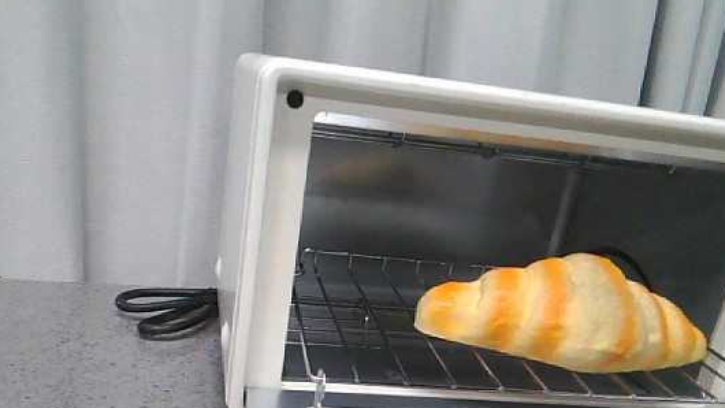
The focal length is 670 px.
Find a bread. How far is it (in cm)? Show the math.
Pixel: (561, 314)
Endpoints: (415, 313), (684, 313)
Size in pixels = 684 − 415 = 269 px
True size ≈ 14.3 cm
Depth = focal length × true size / size in pixels = 670 × 14.3 / 269 = 35.6 cm
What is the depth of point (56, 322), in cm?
49.8
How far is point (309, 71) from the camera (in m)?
0.289
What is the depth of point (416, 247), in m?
0.597
